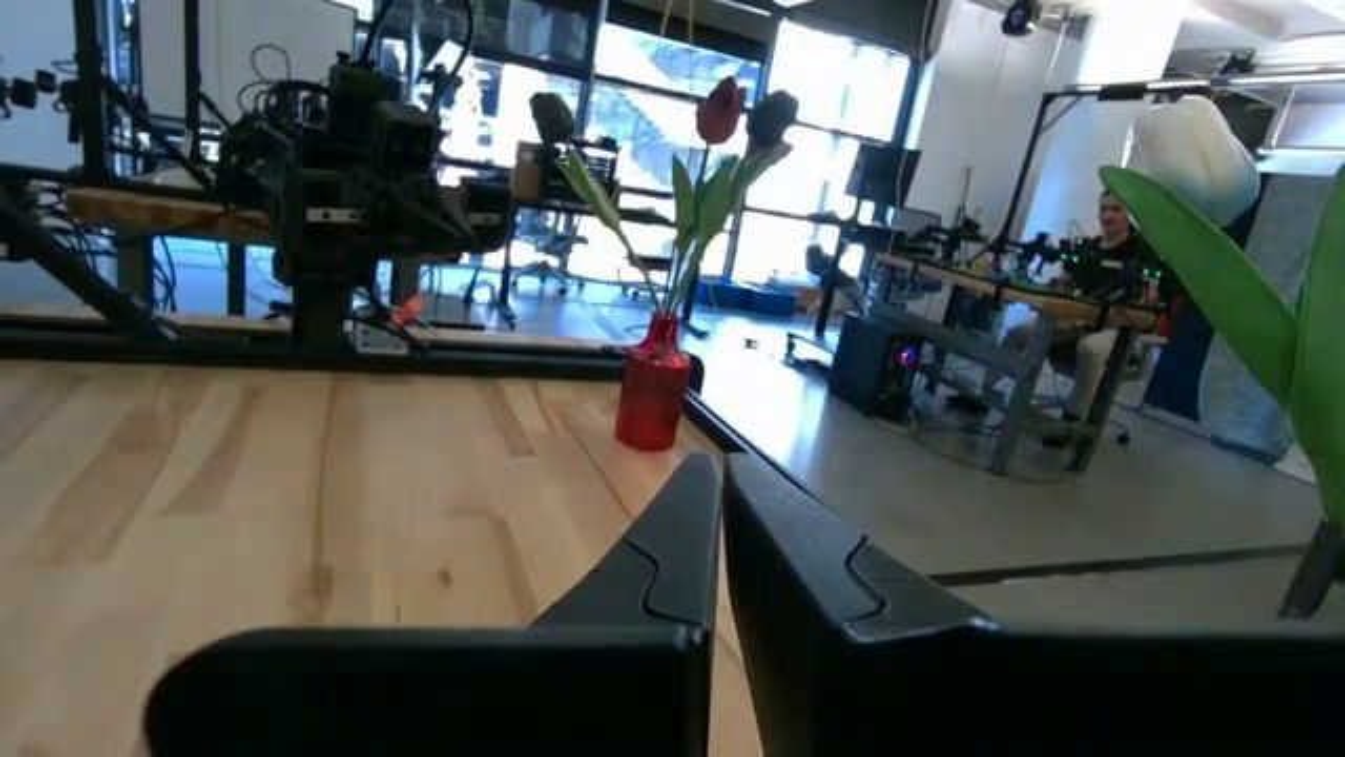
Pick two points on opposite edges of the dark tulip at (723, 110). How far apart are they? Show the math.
True size ≈ 4.9 cm
Endpoints: (701, 137), (743, 88)
Apparent size = sqrt((743 - 701)^2 + (137 - 88)^2) = 65 px
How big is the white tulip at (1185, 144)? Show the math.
True size ≈ 3.9 cm
Endpoints: (1141, 116), (1257, 191)
Apparent size = sqrt((1257 - 1141)^2 + (191 - 116)^2) = 138 px
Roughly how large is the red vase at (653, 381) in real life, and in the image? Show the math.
True size ≈ 12.4 cm
Endpoints: (641, 447), (667, 316)
Apparent size = sqrt((667 - 641)^2 + (447 - 316)^2) = 134 px
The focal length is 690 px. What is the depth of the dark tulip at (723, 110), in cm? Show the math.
Depth = focal length * true size / apparent size = 690 * 4.9 / 65 = 52.0 cm
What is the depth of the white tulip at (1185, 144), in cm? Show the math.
Depth = focal length * true size / apparent size = 690 * 3.9 / 138 = 19.5 cm
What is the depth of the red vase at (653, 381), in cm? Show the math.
Depth = focal length * true size / apparent size = 690 * 12.4 / 134 = 63.9 cm
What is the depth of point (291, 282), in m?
0.656
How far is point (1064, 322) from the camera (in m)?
3.017
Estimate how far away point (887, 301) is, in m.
4.000
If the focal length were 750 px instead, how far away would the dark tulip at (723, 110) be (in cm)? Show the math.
Depth = focal length * true size / apparent size = 750 * 4.9 / 65 = 56.5 cm
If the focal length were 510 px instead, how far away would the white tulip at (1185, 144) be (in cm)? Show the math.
Depth = focal length * true size / apparent size = 510 * 3.9 / 138 = 14.4 cm
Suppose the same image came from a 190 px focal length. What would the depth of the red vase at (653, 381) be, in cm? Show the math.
Depth = focal length * true size / apparent size = 190 * 12.4 / 134 = 17.6 cm
